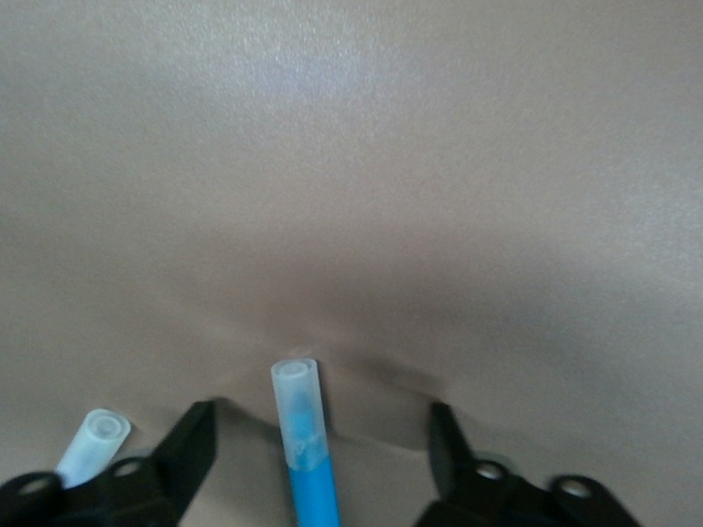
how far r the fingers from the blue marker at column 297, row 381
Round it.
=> roughly 3 centimetres
